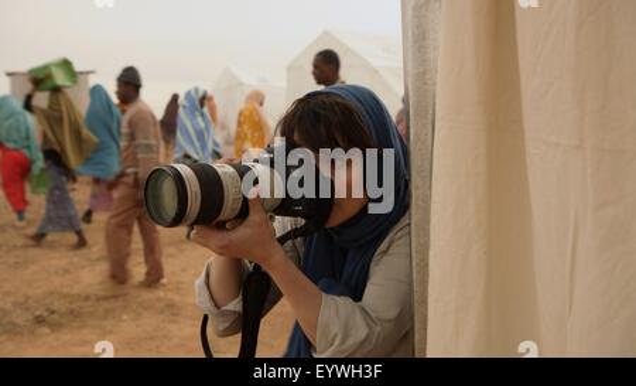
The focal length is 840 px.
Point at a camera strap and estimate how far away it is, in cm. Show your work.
Position in the image: (255, 299)
Edge pixels: (212, 357), (308, 221)
Size in pixels = sqrt((308 - 212)^2 + (357 - 221)^2) = 166 px
Physical size: about 42.8 cm
Distance = focal length * physical size / size in pixels = 840 * 42.8 / 166 = 216.6 cm
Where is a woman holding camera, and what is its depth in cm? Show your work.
Position in the image: (331, 259)
Edge pixels: (305, 355), (356, 86)
Size in pixels = sqrt((356 - 305)^2 + (355 - 86)^2) = 274 px
Physical size: about 69.2 cm
Distance = focal length * physical size / size in pixels = 840 * 69.2 / 274 = 212.1 cm
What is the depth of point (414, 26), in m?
1.98
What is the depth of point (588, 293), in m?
1.65
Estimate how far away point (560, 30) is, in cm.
166.4
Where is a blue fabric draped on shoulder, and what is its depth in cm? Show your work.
Position in the image: (359, 232)
Edge pixels: (311, 354), (385, 108)
Size in pixels = sqrt((385 - 311)^2 + (354 - 108)^2) = 257 px
Physical size: about 67.0 cm
Distance = focal length * physical size / size in pixels = 840 * 67.0 / 257 = 219.0 cm
